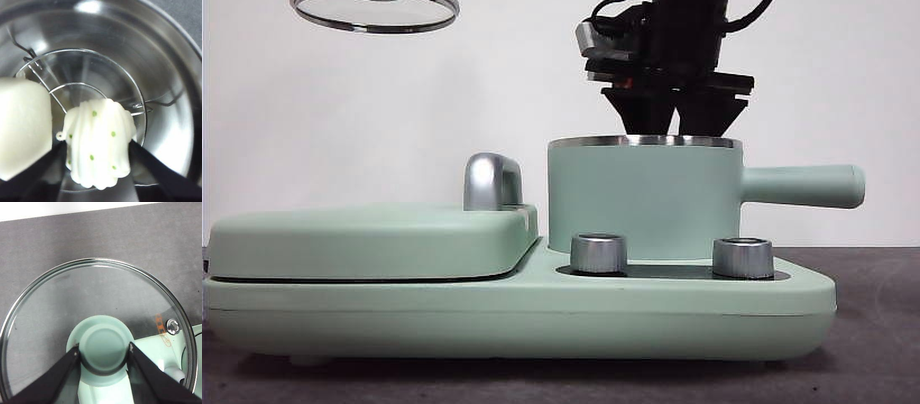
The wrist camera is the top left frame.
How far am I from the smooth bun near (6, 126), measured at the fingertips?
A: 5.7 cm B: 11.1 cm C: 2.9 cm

A

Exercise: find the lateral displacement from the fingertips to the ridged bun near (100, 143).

0.1 cm right

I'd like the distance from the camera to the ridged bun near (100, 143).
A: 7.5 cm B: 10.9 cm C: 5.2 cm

B

